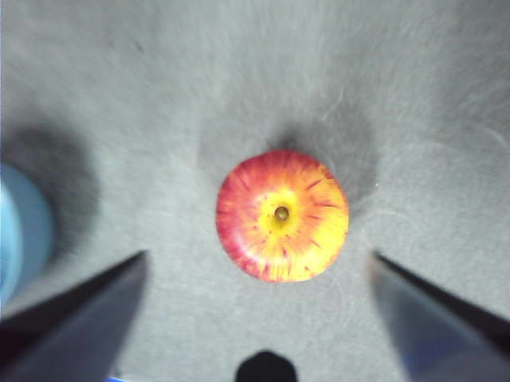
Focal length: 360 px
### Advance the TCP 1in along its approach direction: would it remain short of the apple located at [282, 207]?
yes

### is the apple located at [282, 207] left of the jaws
no

